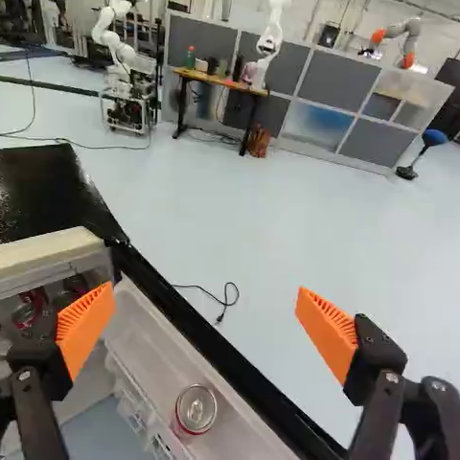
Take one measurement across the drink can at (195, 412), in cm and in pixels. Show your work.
Actual size ≈ 5.2 cm
Endpoints: (175, 408), (214, 417)
Apparent size = √((214 - 175)² + (417 - 408)²) = 40 px
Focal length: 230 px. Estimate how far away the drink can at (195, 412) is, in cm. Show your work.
Depth = focal length · actual size / apparent size = 230 · 5.2 / 40 = 29.9 cm
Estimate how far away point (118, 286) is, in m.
0.367
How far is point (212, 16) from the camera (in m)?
3.139
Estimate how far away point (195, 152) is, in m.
2.733
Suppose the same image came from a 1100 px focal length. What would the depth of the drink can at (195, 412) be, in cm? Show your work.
Depth = focal length · actual size / apparent size = 1100 · 5.2 / 40 = 143.0 cm
